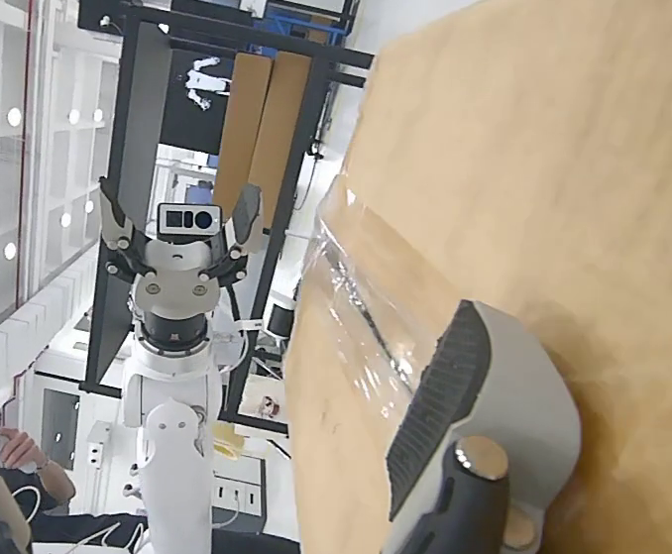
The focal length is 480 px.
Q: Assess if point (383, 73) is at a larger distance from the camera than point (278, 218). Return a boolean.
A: false
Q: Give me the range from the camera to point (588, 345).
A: ~9.4 centimetres
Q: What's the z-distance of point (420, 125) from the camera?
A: ~19.2 centimetres
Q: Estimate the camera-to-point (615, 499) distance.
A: ~8.3 centimetres
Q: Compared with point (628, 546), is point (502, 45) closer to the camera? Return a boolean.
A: false
